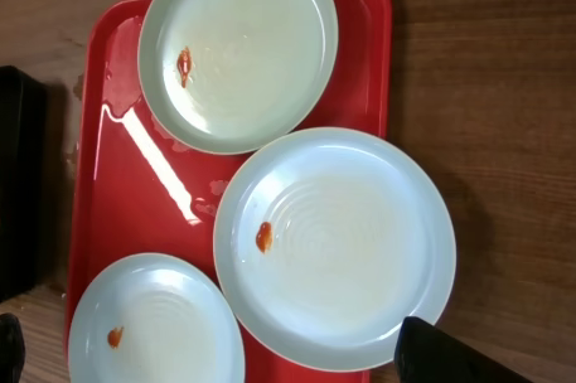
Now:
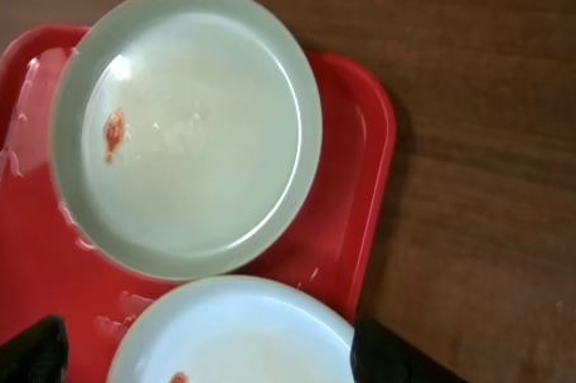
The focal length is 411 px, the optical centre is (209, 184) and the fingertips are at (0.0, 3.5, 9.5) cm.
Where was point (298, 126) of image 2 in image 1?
[321, 24]
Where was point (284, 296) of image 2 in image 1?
[334, 139]
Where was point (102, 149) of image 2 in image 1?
[178, 78]
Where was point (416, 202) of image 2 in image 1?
[416, 56]
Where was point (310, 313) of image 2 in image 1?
[357, 147]
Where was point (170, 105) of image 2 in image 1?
[222, 34]
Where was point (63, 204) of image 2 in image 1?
[158, 124]
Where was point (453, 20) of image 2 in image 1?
out of view
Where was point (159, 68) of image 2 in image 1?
[210, 9]
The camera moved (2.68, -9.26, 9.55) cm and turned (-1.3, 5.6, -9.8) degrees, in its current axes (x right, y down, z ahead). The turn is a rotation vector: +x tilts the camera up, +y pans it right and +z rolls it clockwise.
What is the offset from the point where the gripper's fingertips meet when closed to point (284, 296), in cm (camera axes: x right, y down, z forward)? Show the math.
Match in image 1: (334, 139)
Lens distortion: small
Without the rotation = (334, 139) rotated by (1.3, -5.6, 9.8) degrees = (298, 149)
Shift in y = 149 − 296 = -147 px
Pixels from centre = 149 − 184 = -35 px
Depth = (focal length × move down − pixels from centre × move ahead) / shift = (411 × (-9.26) − (-35) × 9.55) / (-147) = (-3805.86 − (-334.25)) / (-147) = -3471.61 / (-147) = 23.6 cm
Right of the camera = (x − centre x) × depth / focal length = (284 − 209) × 23.6 / 411 = 4.3 cm
Down from the camera = (y − centre y) × depth / focal length = (296 − 184) × 23.6 / 411 = 6.4 cm
Offset = (right, down, depth) − fingertips = (4.3, 6.4, 23.6) − (0.0, 3.5, 9.5) = (4.3, 2.9, 14.1) cm
Between the fingers? no
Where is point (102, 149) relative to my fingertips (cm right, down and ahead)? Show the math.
Match in image 1: (178, 78)
Lens distortion: small
Without the rotation = (178, 78) rotated by (1.3, -5.6, 9.8) degrees = (157, 60)
Shift in y = 60 − 149 = -89 px
Pixels from centre = 60 − 184 = -124 px
Depth = (focal length × move down − pixels from centre × move ahead) / shift = (411 × (-9.26) − (-124) × 9.55) / (-89) = (-3805.86 − (-1184.2)) / (-89) = -2621.66 / (-89) = 29.5 cm
Right of the camera = (x − centre x) × depth / focal length = (102 − 209) × 29.5 / 411 = -7.7 cm
Down from the camera = (y − centre y) × depth / focal length = (149 − 184) × 29.5 / 411 = -2.5 cm
Offset = (right, down, depth) − fingertips = (-7.7, -2.5, 29.5) − (0.0, 3.5, 9.5) = (-7.7, -6.0, 20.0) cm
Between the fingers? no
